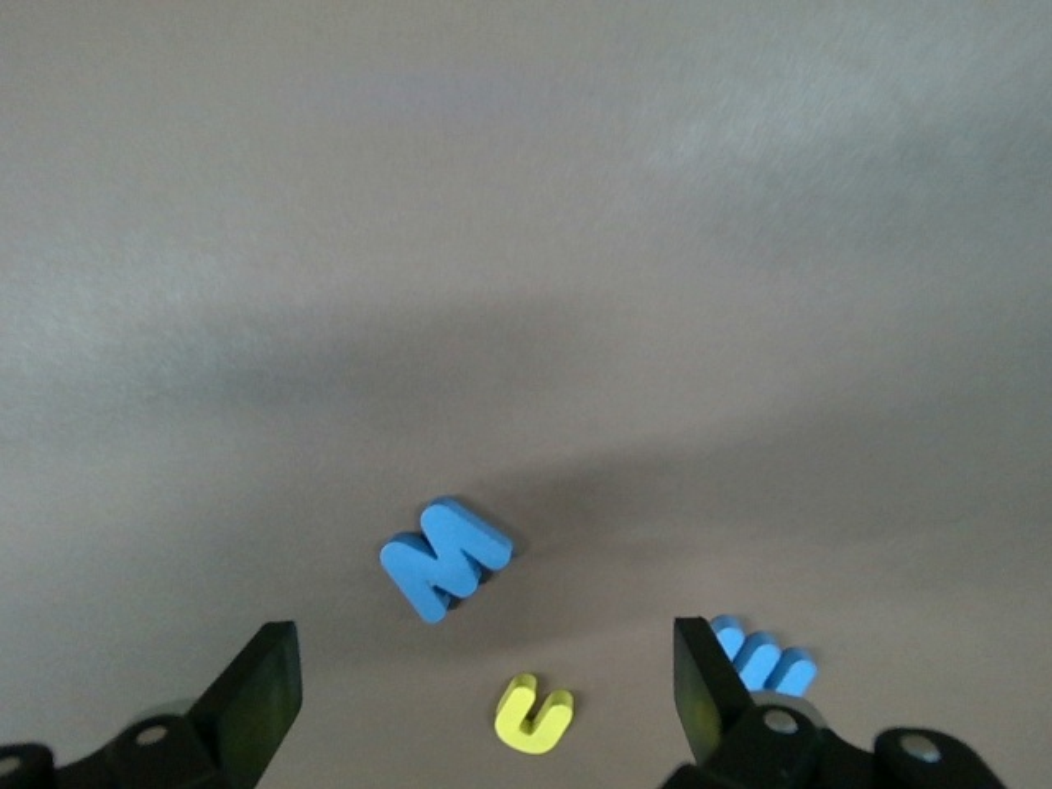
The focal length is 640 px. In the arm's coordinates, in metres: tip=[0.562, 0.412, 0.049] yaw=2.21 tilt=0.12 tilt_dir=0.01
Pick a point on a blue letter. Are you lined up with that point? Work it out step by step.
Blue letter: at (446, 556)
Going straight down, the gripper lands at: (504, 551)
Offset right in the image ≈ -0.019 m
Offset up in the image ≈ -0.002 m
Image right, in the arm's axes = (cos(yaw), sin(yaw)) = (cos(2.21), sin(2.21)) = (-0.597, 0.803)
Image up, in the arm's axes = (-sin(yaw), cos(yaw)) = (-0.803, -0.597)
Move = offset right · image right + offset up · image up = -0.019 · (-0.597, 0.803) + (-0.002) · (-0.803, -0.597) = (0.013, -0.014) m
Target = tip + move = (0.562, 0.412) + (0.013, -0.014) = (0.575, 0.398) m
Distance to move = √(0.013² + (-0.014)²) = 0.019 m
Lined up (within 0.02 m)? 0.019 < 0.02, so yes
